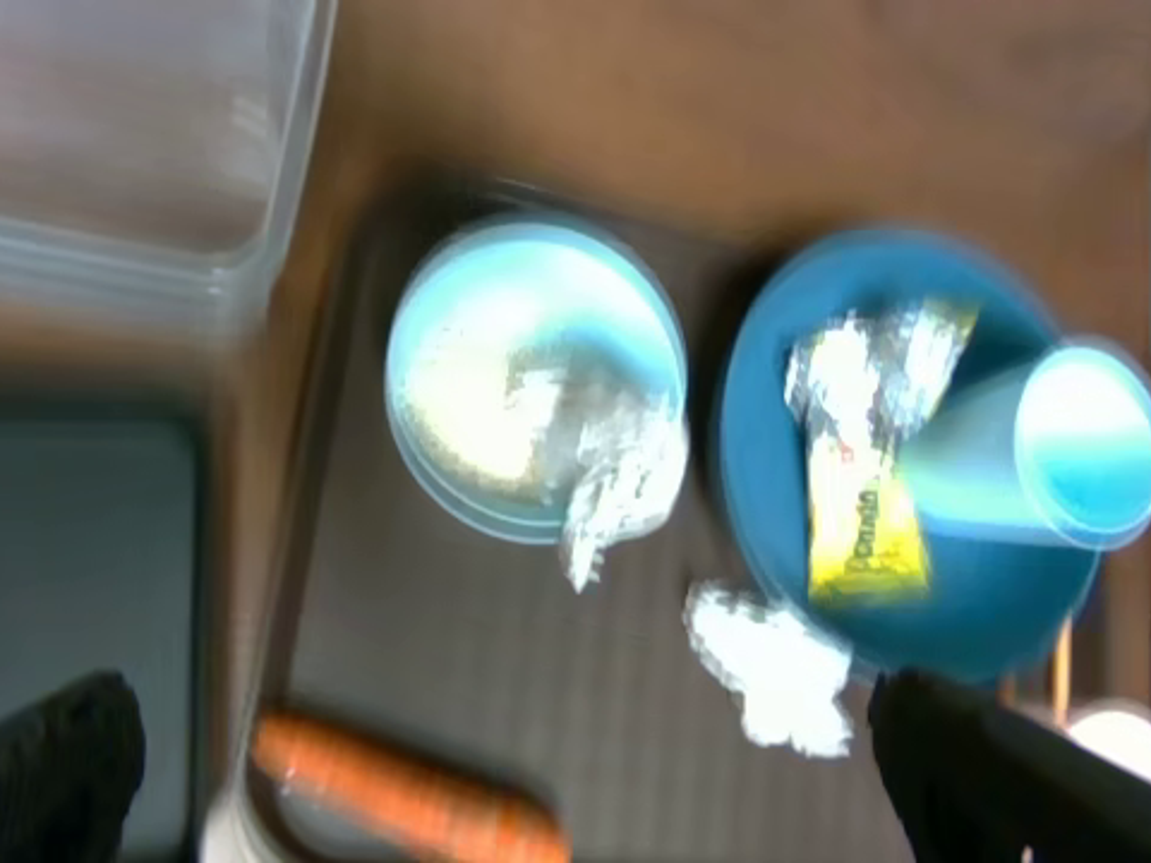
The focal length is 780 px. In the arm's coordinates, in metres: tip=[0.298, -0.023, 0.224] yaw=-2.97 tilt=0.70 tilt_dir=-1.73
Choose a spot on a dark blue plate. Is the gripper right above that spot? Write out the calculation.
Dark blue plate: at (967, 634)
Spot straight below the gripper: (343, 624)
Offset right in the image ≈ 0.275 m
Offset up in the image ≈ -0.004 m
Image right, in the arm's axes = (cos(yaw), sin(yaw)) = (cos(-2.97), sin(-2.97)) = (-0.985, -0.171)
Image up, in the arm's axes = (-sin(yaw), cos(yaw)) = (0.171, -0.985)
Move = offset right × image right + offset up × image up = 0.275 × (-0.985, -0.171) + (-0.004) × (0.171, -0.985) = (-0.272, -0.043) m
New position = tip + move = (0.298, -0.023) + (-0.272, -0.043) = (0.026, -0.066) m
Length of the move = √((-0.272)² + (-0.043)²) = 0.275 m
Lined up (within 0.02 m)? 0.275 ≥ 0.02, so no
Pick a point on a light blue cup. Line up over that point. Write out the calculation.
Light blue cup: at (552, 276)
Spot straight below the gripper: (343, 624)
Offset right in the image ≈ 0.080 m
Offset up in the image ≈ 0.147 m
Image right, in the arm's axes = (cos(yaw), sin(yaw)) = (cos(-2.97), sin(-2.97)) = (-0.985, -0.171)
Image up, in the arm's axes = (-sin(yaw), cos(yaw)) = (0.171, -0.985)
Move = offset right × image right + offset up × image up = 0.080 × (-0.985, -0.171) + 0.147 × (0.171, -0.985) = (-0.054, -0.158) m
New position = tip + move = (0.298, -0.023) + (-0.054, -0.158) = (0.244, -0.181) m
Length of the move = √((-0.054)² + (-0.158)²) = 0.167 m
Already lined up (within 0.02 m)? 0.167 ≥ 0.02, so no
